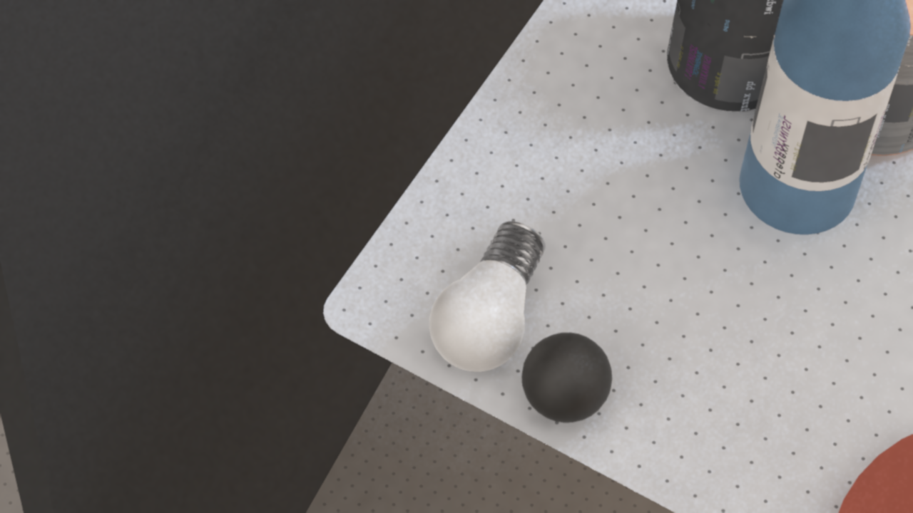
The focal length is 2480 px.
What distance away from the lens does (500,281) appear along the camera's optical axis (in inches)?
46.23

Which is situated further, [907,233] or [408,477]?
[408,477]

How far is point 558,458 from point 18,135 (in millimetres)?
892

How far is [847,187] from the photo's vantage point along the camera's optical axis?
1216mm

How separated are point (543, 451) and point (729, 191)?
0.63 metres

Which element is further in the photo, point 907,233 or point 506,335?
point 907,233

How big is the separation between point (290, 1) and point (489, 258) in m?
0.20

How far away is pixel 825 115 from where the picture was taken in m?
1.16

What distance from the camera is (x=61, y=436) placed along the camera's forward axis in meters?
1.23

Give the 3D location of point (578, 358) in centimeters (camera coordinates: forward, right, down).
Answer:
(115.0, 5.6, 4.7)

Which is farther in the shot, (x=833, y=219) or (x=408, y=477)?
(x=408, y=477)

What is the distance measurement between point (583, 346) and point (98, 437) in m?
0.28

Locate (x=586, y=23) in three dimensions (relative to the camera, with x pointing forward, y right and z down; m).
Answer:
(1.308, 0.069, -0.123)

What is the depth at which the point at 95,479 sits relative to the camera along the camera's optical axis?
131.3 cm

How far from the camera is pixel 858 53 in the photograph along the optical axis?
1.12 metres

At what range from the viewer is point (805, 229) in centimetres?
123.9

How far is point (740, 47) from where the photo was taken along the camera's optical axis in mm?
1230
